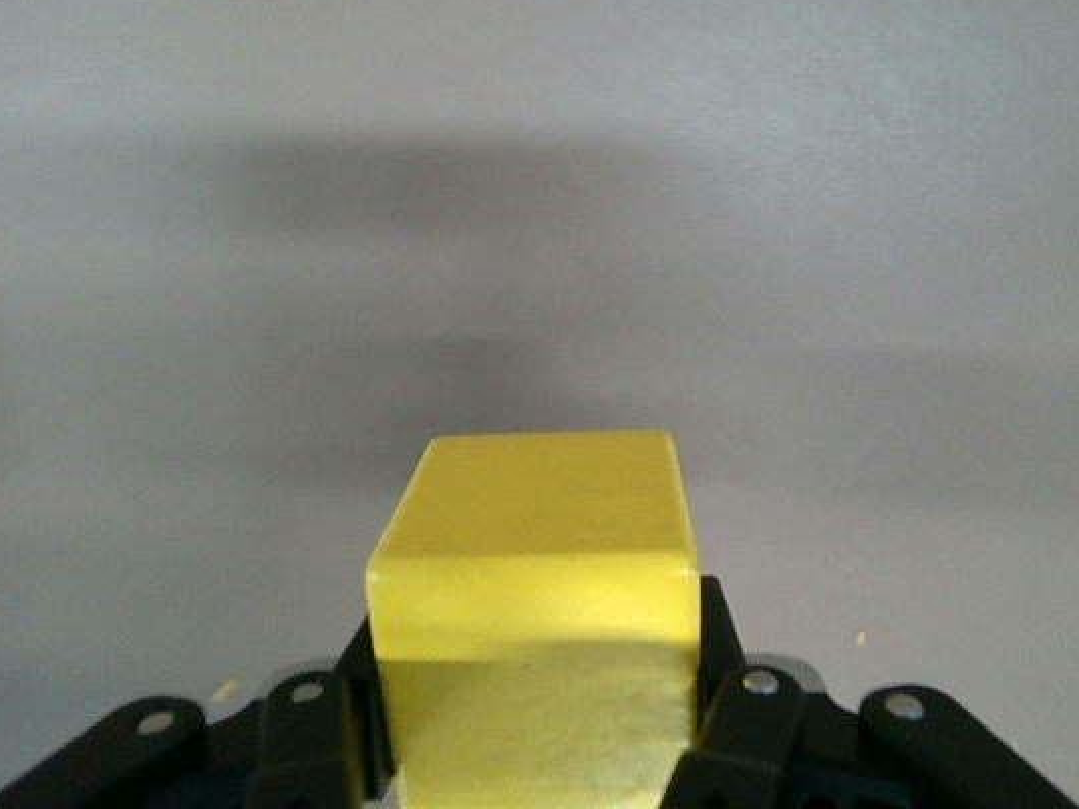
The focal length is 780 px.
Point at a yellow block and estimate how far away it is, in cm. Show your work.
Position in the image: (534, 566)
Opposite edges: (374, 626), (698, 617)
Apparent size = √((698 - 374)² + (626 - 617)²) = 324 px
Actual size ≈ 5.0 cm
Distance = focal length · actual size / apparent size = 780 · 5.0 / 324 = 12.0 cm
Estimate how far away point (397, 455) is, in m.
0.275
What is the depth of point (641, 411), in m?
0.270
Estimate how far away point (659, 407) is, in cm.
26.9
